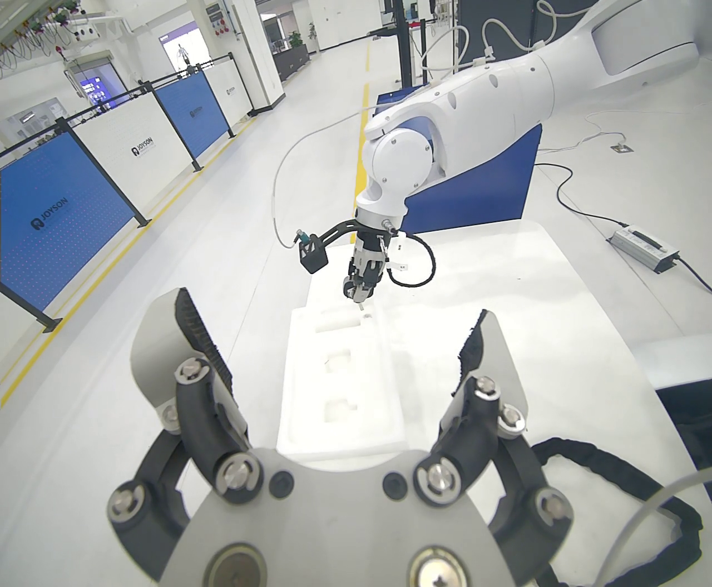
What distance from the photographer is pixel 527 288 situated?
1.765 feet

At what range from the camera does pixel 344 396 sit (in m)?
0.447

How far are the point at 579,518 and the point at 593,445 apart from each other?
92mm

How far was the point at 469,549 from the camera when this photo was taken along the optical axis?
4.7 centimetres

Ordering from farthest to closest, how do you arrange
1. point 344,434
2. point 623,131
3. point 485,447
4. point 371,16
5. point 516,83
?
point 371,16, point 623,131, point 344,434, point 516,83, point 485,447

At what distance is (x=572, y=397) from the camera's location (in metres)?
0.386

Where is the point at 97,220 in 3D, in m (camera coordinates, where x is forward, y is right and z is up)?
(2.464, -2.383, 0.759)

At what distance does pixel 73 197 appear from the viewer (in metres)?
2.242

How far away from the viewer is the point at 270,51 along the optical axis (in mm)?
5143

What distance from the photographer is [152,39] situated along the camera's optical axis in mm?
4824

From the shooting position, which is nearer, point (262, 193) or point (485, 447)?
point (485, 447)

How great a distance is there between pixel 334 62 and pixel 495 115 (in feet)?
26.449

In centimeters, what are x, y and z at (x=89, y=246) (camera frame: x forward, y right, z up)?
(239.7, -239.4, 49.6)

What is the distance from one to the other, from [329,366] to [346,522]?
45.4cm

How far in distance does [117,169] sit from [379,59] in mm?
5829

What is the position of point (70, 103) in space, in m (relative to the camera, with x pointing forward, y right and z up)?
(4.223, -4.846, 3.510)

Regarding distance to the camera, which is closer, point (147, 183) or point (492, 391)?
point (492, 391)

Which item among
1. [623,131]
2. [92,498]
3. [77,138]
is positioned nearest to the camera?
[92,498]

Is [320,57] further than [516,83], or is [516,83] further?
[320,57]

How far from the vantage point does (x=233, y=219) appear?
2.471 metres

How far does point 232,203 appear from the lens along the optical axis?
8.948 ft

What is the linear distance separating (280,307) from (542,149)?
2.425 metres

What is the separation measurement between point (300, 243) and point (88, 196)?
3184 millimetres
